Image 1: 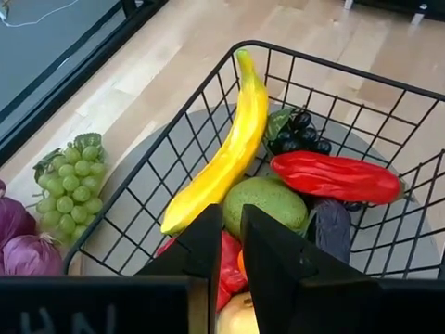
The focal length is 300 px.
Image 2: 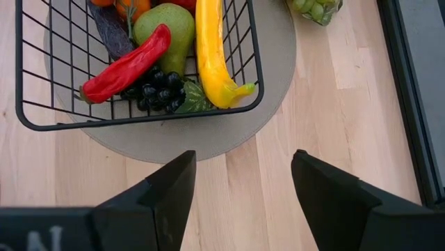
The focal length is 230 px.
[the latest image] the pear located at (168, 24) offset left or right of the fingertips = left: 0.078 metres
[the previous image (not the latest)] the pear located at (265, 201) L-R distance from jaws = right: 0.045 metres
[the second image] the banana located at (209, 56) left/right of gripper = left
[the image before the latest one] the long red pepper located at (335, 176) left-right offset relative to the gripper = right: 0.110 metres
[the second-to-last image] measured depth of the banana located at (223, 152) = 0.303 metres
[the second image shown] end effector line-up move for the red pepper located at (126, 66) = left: 0.121 metres / up: 0.028 metres
